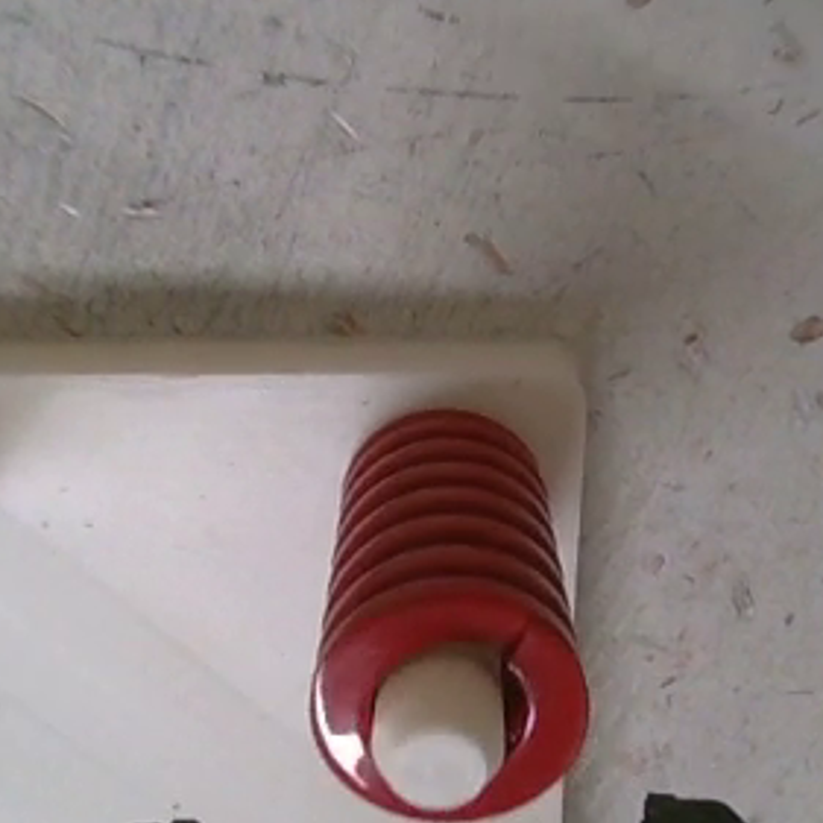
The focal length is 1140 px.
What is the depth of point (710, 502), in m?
0.183
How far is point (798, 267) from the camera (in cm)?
16.6
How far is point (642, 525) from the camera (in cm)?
18.5
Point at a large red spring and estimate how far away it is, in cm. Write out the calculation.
Location: (446, 557)
Endpoints: (326, 615), (569, 615)
Apparent span = 569 - 326 = 243 px
Physical span ≈ 2.6 cm
Distance = focal length · physical span / apparent span = 1140 · 2.6 / 243 = 12.2 cm
